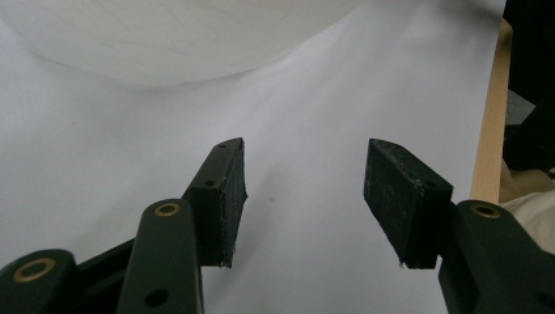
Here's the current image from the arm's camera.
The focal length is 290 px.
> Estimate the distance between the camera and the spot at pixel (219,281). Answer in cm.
12.6 cm
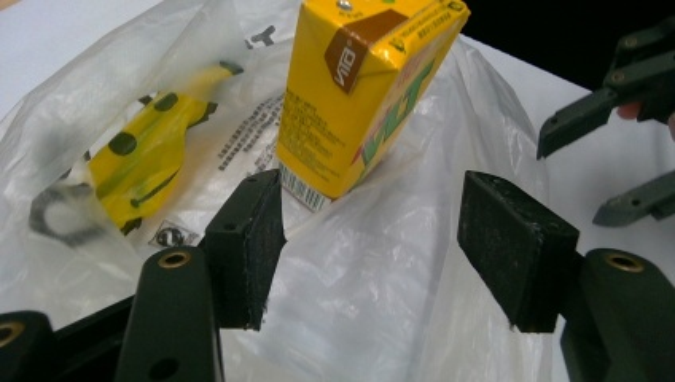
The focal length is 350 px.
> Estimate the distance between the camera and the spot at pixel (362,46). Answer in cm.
11.0 cm
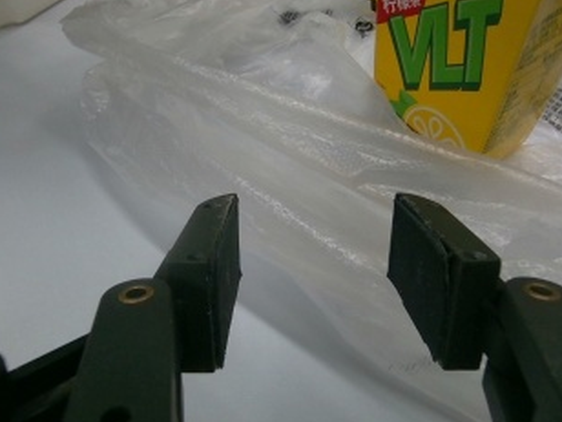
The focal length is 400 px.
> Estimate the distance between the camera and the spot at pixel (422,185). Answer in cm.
17.2 cm
